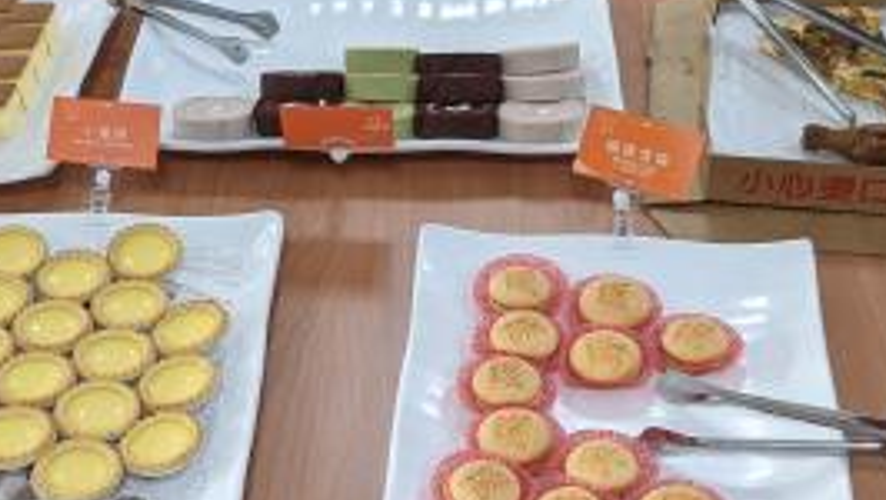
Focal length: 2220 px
The z-distance from the camera to the tray of egg tarts seen at (18, 441) is 1.41 m.
The fried snack seen at (871, 145) appears at a camera distance of 1.55 m.
The estimated distance from the fried snack seen at (871, 145) to the tray of egg tarts seen at (18, 441) is 0.63 m.
Measured from the camera, the point at (531, 361) is 1.44 m away.
